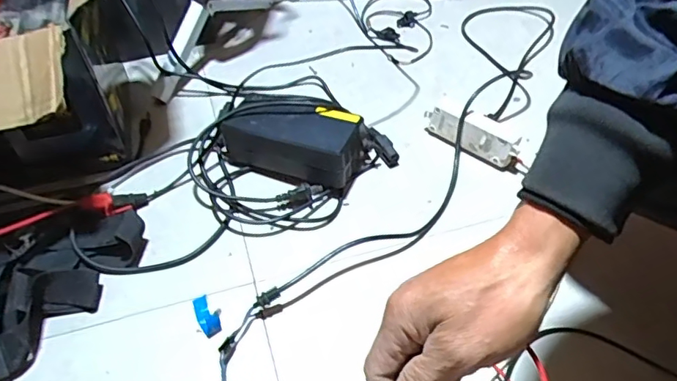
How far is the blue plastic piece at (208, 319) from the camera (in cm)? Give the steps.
Edge pixels: (197, 297), (216, 334)
Actual size ≈ 4.3 cm
Size in the image = √((216 - 197)² + (334 - 297)²) = 42 px
Focal length ≈ 530 px
Distance from the camera = focal length · actual size / size in the image = 530 · 4.3 / 42 = 54.3 cm
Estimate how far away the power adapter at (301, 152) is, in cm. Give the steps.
Edge pixels: (220, 131), (365, 155)
Actual size ≈ 18.6 cm
Size in the image = √((365 - 220)² + (155 - 131)²) = 147 px
Distance from the camera = focal length · actual size / size in the image = 530 · 18.6 / 147 = 67.1 cm
